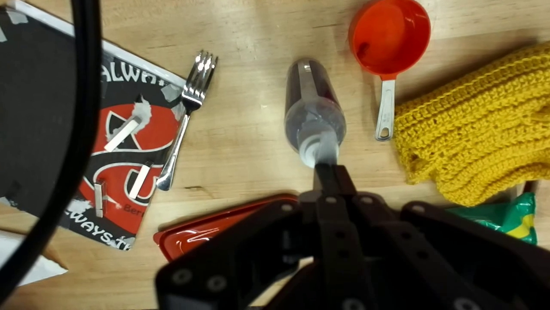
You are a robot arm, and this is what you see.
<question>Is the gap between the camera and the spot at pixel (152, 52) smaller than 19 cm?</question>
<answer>No.</answer>
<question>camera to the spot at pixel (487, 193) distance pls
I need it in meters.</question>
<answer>0.392</answer>
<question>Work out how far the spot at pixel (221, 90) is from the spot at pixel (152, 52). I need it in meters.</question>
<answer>0.087</answer>
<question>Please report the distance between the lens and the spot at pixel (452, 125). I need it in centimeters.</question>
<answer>33.3</answer>
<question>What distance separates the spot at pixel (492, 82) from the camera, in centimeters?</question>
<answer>31.2</answer>
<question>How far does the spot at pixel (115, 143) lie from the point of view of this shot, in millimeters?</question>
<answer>402</answer>
